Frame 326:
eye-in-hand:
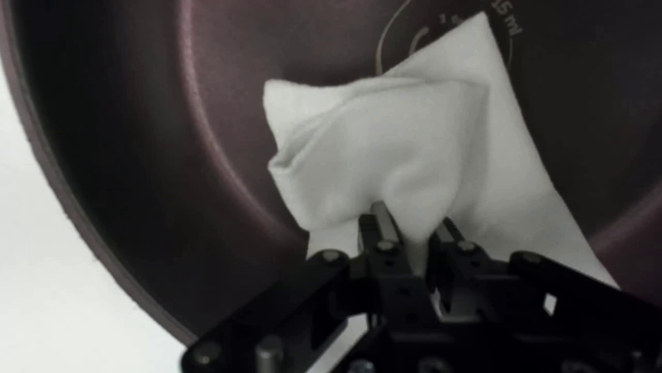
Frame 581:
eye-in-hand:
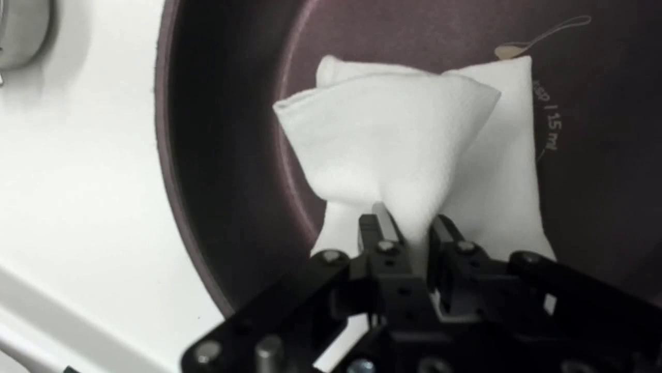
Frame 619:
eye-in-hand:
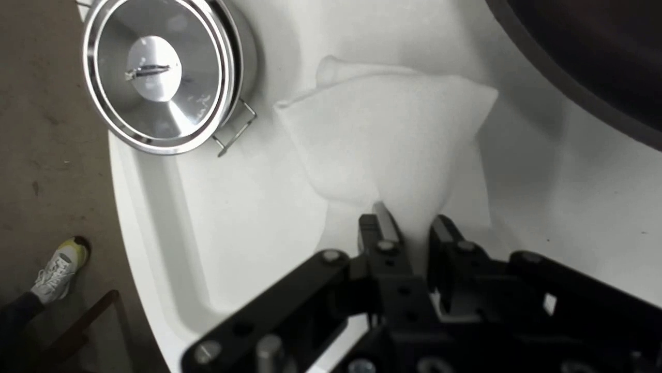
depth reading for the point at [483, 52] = 21.3 centimetres.
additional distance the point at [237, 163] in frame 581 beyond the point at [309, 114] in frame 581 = 3.6 centimetres.
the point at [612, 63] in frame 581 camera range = 17.6 centimetres.
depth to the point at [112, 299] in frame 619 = 142.3 centimetres.
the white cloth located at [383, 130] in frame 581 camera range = 15.1 centimetres.
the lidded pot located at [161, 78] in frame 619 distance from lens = 22.9 centimetres.
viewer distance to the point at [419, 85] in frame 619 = 14.4 centimetres.
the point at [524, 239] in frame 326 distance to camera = 16.2 centimetres.
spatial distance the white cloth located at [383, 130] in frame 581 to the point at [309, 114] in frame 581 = 3.3 centimetres.
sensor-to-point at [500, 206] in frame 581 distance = 16.3 centimetres.
